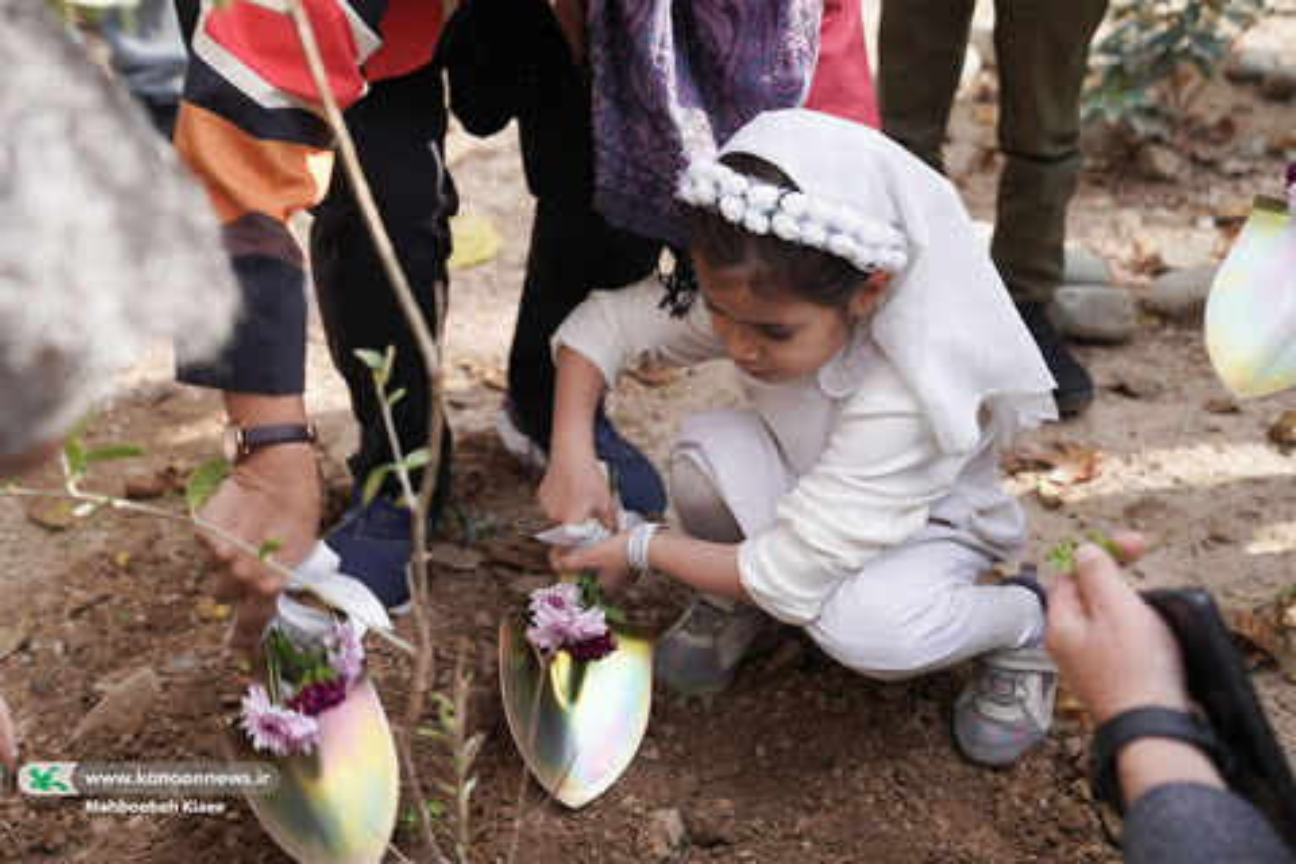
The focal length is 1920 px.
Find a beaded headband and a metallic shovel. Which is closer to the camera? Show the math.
Beaded headband: pixel (792, 217), depth ≈ 165.8 cm
Metallic shovel: pixel (576, 708), depth ≈ 184.5 cm
Depths: 165.8 < 184.5
Closer: beaded headband
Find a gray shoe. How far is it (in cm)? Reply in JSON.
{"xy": [711, 646], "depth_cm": 195.3}
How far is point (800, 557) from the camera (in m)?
1.75
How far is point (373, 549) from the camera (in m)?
2.05
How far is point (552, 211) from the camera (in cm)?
211.2
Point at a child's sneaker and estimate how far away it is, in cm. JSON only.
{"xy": [1005, 706], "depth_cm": 184.6}
